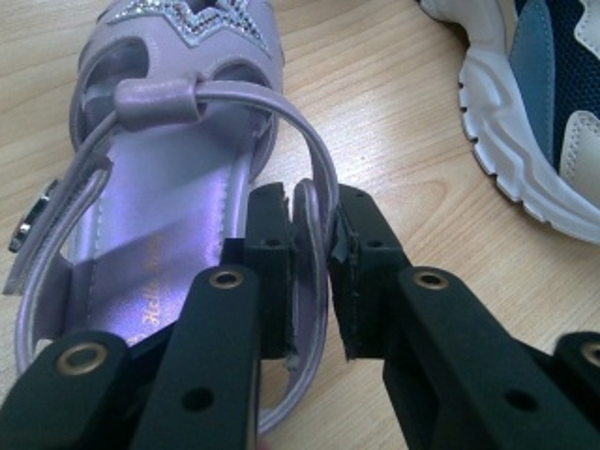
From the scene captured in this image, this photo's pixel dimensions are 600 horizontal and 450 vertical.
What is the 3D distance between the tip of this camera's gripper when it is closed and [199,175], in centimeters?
4.8

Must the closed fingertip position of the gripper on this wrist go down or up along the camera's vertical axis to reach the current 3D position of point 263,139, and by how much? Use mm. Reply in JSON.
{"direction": "up", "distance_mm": 26}

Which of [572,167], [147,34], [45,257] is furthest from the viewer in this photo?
[572,167]

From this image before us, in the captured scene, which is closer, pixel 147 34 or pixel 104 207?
pixel 147 34

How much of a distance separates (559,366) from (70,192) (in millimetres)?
88

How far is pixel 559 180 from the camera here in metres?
0.165

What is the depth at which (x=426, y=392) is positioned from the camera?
0.225ft

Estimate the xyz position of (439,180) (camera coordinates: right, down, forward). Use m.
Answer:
(0.061, -0.019, 0.181)

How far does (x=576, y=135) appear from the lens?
158 mm

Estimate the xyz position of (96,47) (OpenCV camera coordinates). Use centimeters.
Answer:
(-5.7, -5.0, 11.1)

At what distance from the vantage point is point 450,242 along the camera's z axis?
0.554 ft

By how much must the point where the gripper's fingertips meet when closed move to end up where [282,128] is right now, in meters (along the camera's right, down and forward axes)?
(-0.007, -0.036, 0.062)

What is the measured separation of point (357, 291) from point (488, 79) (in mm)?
150

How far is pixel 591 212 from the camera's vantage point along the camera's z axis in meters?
0.160

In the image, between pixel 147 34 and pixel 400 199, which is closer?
pixel 147 34

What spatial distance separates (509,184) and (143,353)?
6.58 inches

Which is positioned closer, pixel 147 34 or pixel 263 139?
pixel 147 34

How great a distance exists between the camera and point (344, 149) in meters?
0.174

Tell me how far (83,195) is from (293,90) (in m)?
0.122

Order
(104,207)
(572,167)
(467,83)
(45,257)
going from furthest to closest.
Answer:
(467,83) → (572,167) → (104,207) → (45,257)

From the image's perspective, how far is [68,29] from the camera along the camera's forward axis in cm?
16.3

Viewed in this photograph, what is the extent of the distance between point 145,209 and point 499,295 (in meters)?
0.138

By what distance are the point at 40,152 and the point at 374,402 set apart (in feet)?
0.472

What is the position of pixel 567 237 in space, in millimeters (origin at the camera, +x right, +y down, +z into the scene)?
(119, 5, 186)

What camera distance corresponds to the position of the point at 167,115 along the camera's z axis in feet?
0.264

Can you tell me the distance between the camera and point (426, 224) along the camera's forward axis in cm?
16.9

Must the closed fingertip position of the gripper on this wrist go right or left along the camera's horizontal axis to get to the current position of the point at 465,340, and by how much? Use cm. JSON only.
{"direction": "right", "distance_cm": 2.5}
